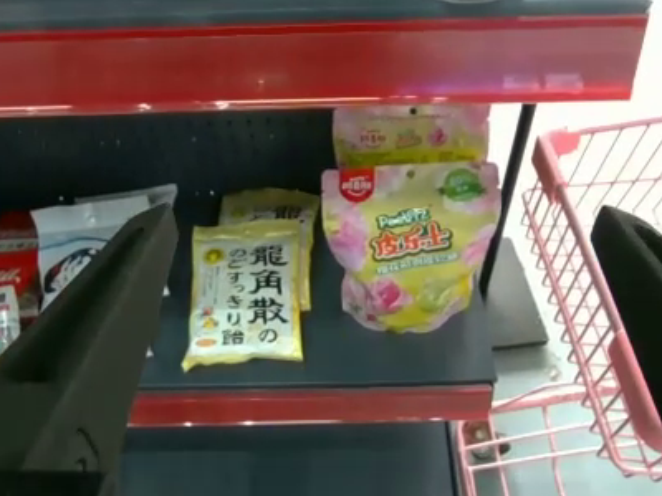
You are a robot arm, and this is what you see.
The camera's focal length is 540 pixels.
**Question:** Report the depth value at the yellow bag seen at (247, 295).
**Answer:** Roughly 62.6 cm.

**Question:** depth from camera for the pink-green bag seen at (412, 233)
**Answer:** 53.0 cm.

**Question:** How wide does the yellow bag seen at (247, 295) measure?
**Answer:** Close to 12.3 cm.

